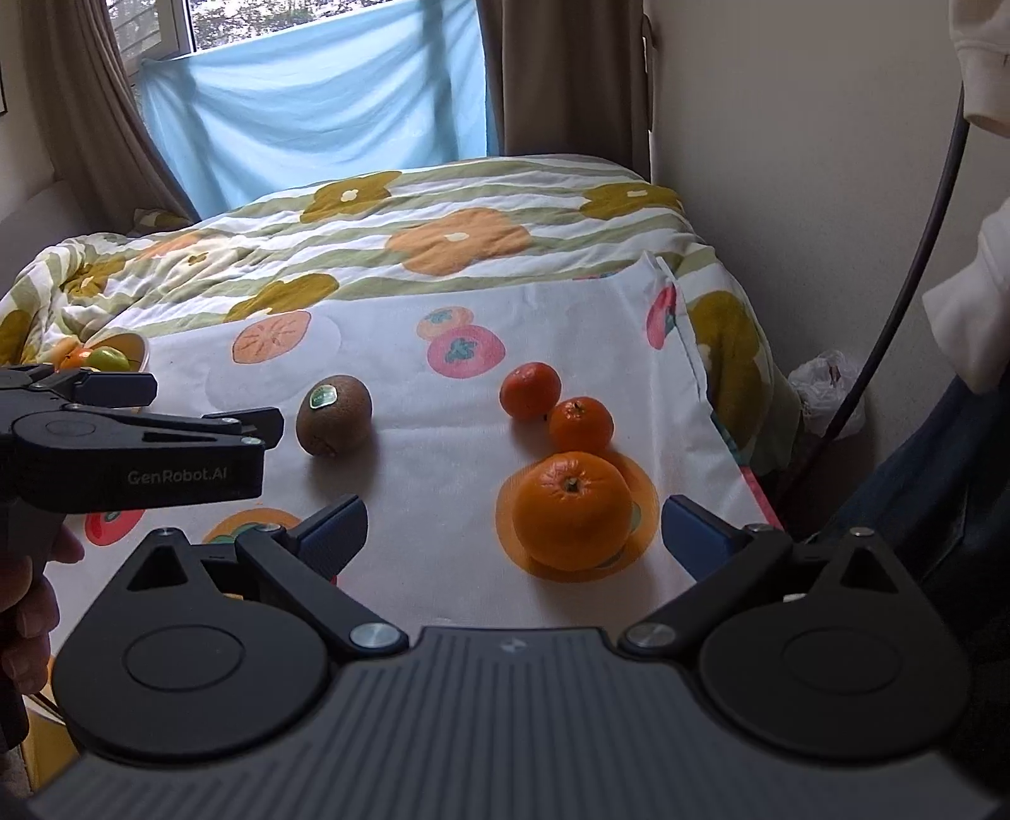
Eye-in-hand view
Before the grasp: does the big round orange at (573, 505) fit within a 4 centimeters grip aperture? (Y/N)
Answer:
N
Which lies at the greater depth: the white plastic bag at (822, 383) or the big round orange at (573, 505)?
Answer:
white plastic bag
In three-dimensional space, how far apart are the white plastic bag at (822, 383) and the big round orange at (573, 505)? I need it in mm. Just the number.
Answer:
673
